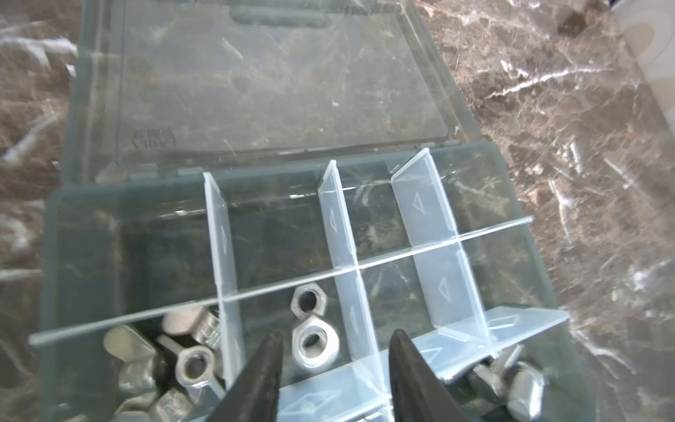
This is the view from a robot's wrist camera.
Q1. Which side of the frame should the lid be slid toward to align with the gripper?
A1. right

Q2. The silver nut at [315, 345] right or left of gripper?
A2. left

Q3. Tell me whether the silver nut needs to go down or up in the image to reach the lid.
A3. up

